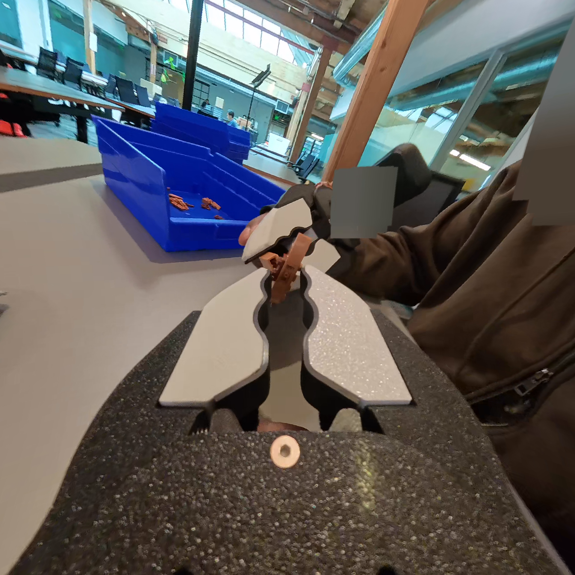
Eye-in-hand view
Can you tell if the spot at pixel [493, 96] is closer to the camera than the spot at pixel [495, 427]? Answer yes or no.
no
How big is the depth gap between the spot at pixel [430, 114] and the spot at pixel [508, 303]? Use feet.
approx. 11.5 ft
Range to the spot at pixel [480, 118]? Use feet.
approx. 10.9 ft
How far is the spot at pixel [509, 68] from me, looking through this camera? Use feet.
approx. 8.4 ft
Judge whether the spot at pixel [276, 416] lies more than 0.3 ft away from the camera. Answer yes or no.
yes
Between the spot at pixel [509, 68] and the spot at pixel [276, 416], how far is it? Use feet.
approx. 13.6 ft
